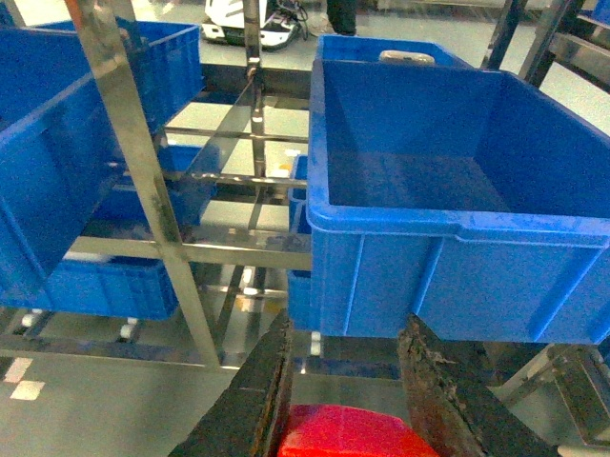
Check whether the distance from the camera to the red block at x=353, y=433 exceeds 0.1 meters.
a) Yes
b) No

b

